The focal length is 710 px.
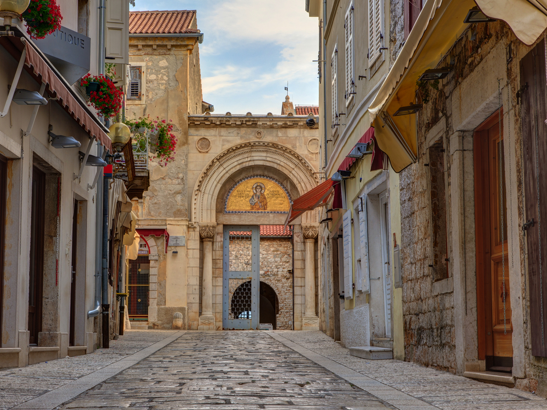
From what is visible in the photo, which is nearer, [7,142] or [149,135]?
[7,142]

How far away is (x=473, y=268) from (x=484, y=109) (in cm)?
161

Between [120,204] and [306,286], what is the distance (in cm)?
996

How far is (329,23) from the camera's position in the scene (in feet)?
56.3

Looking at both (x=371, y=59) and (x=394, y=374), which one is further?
(x=371, y=59)

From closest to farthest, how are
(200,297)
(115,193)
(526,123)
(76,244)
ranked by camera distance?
1. (526,123)
2. (76,244)
3. (115,193)
4. (200,297)

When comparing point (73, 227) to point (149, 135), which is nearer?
point (73, 227)

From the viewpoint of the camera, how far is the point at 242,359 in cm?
911

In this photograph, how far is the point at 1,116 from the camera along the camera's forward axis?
286 inches

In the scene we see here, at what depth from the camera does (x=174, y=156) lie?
84.2 ft

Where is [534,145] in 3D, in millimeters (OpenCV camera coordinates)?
(1950, -447, 5342)

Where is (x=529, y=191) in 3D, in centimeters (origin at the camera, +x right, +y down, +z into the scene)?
(195, -11, 544)

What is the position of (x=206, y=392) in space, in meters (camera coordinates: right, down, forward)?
(-0.51, 1.42, 5.37)

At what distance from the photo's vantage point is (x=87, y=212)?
11.7m

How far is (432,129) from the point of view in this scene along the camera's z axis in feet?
27.1

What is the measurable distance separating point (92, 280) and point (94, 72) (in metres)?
3.64

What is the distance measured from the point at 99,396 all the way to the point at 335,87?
1182 cm

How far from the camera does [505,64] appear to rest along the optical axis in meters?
5.97

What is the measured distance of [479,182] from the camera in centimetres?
727

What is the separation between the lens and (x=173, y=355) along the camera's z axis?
10.3 meters

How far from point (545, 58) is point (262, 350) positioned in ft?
24.6

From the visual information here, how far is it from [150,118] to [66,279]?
51.7 ft

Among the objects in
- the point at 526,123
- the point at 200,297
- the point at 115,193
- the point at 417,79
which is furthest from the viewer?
the point at 200,297
